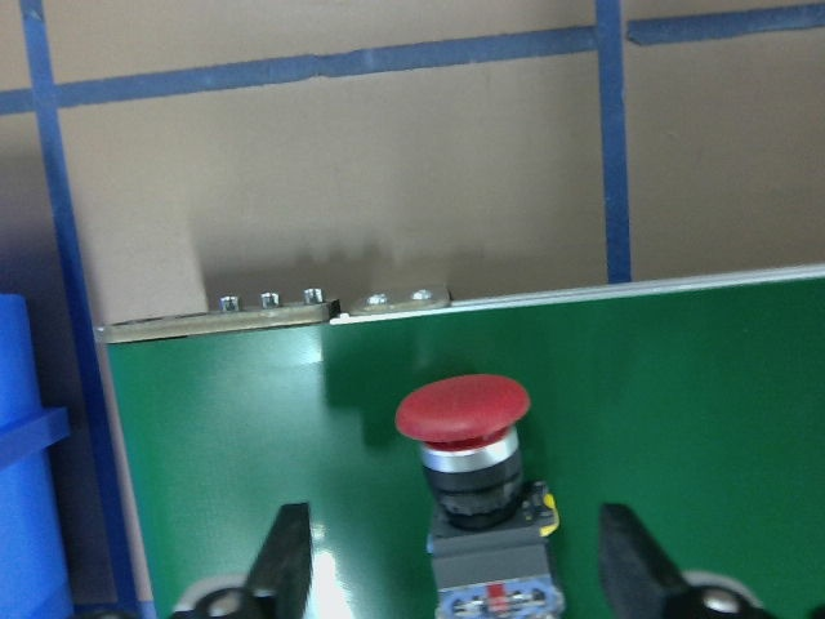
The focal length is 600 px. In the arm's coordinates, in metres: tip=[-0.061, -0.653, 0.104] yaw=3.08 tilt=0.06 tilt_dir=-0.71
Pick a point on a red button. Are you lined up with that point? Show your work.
Red button: at (468, 412)
Going straight down, the gripper lands at: (461, 501)
Offset right in the image: about 0.003 m
Offset up in the image: about 0.027 m
Image right, in the arm's axes = (cos(yaw), sin(yaw)) = (cos(3.08), sin(3.08)) = (-0.998, 0.062)
Image up, in the arm's axes = (-sin(yaw), cos(yaw)) = (-0.062, -0.998)
Move = offset right * image right + offset up * image up = 0.003 * (-0.998, 0.062) + 0.027 * (-0.062, -0.998) = (-0.005, -0.027) m
New position = tip + move = (-0.061, -0.653) + (-0.005, -0.027) = (-0.066, -0.680) m
Distance to move = sqrt((-0.005)^2 + (-0.027)^2) = 0.027 m
Lined up (within 0.02 m)? 0.027 >= 0.02, so no
